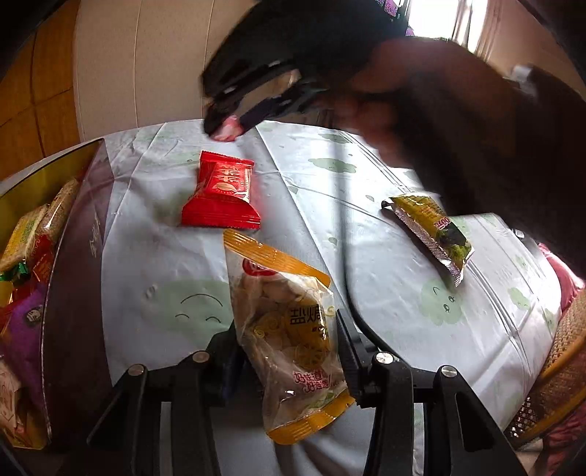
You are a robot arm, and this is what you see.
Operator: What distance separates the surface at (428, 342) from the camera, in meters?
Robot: ~0.127 meters
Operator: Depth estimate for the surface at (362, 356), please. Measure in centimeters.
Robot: ~7.6 centimeters
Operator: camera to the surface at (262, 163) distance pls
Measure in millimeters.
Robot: ~245 millimeters
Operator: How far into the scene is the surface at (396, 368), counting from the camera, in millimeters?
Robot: ~65 millimeters
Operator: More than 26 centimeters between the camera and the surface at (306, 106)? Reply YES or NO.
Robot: NO
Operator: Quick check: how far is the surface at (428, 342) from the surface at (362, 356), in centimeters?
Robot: ~8.9 centimeters
